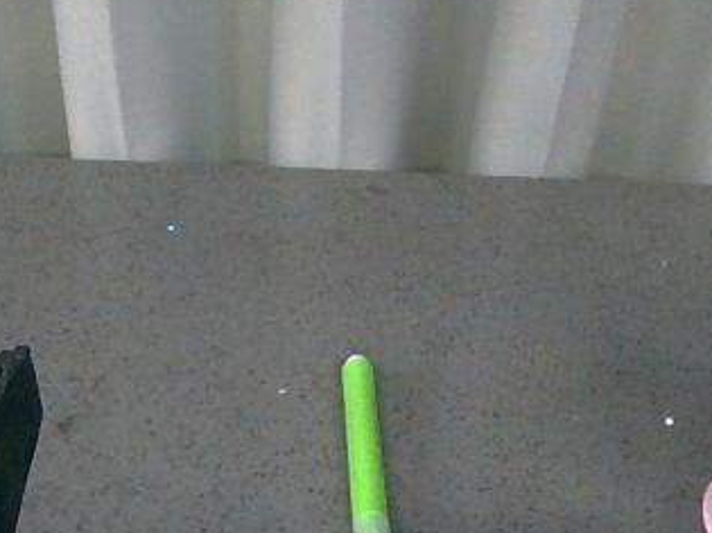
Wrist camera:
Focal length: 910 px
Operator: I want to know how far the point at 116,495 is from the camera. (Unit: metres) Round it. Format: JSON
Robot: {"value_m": 0.41}
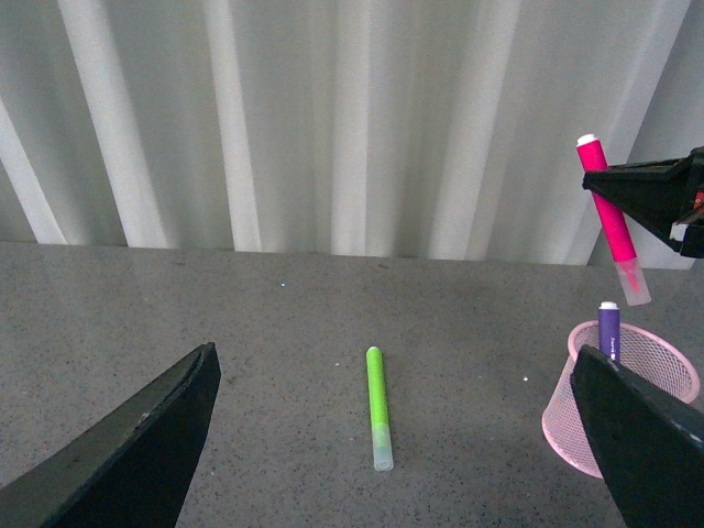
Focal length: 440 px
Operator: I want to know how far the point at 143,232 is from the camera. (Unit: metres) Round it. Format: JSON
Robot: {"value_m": 0.65}
